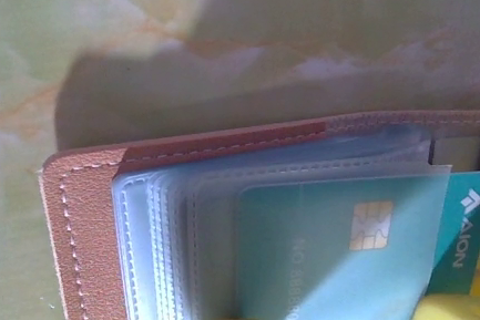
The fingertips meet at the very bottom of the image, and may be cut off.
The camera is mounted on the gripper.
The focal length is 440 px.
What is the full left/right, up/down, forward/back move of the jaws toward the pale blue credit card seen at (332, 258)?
Right 0.8 inches, up 0.6 inches, forward 0.1 inches.
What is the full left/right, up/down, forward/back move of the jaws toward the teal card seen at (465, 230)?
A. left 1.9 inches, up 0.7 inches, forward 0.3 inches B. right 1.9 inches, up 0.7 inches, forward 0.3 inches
B
